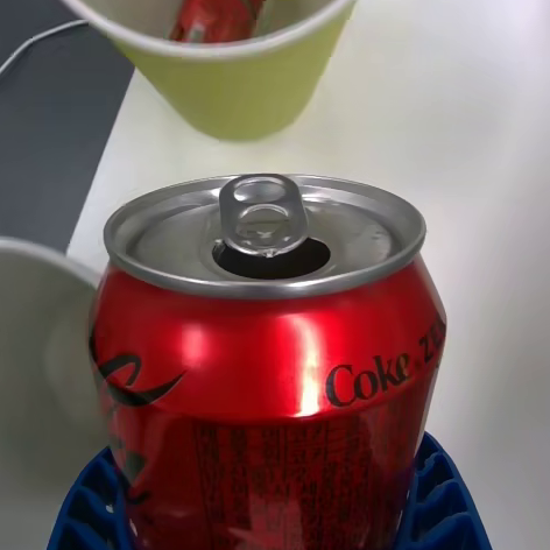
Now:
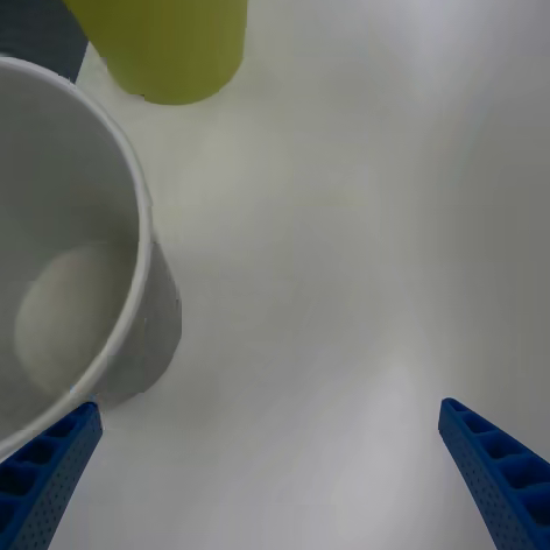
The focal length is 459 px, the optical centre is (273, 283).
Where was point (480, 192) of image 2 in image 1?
[519, 302]
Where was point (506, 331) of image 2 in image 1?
[498, 444]
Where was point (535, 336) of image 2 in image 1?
[524, 454]
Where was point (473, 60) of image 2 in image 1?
out of view
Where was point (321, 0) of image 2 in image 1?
[414, 36]
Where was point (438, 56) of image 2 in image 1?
[525, 135]
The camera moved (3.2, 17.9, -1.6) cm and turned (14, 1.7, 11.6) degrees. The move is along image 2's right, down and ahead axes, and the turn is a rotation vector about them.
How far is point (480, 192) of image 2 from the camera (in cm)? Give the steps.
Match in image 1: (519, 302)
Lens distortion: small
Without the rotation = (519, 302) rotated by (-14, -1.7, -11.6) degrees = (518, 366)
Parallax in y = 366 − 192 = 174 px
Pixels from centre = 366 − 283 = 83 px
Depth = (focal length × move down − pixels from centre × move ahead) / parallax = (459 × 17.9 − 83 × (-1.6)) / 174 = (8216.1 − (-132.8)) / 174 = 8348.9 / 174 = 48.0 cm
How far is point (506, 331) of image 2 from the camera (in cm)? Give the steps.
Match in image 1: (498, 444)
Lens distortion: small
Without the rotation = (498, 444) rotated by (-14, -1.7, -11.6) degrees = (548, 525)
Parallax in y = 525 − 331 = 194 px
Pixels from centre = 525 − 283 = 242 px
Depth = (focal length × move down − pixels from centre × move ahead) / parallax = (459 × 17.9 − 242 × (-1.6)) / 194 = (8216.1 − (-387.2)) / 194 = 8603.3 / 194 = 44.3 cm
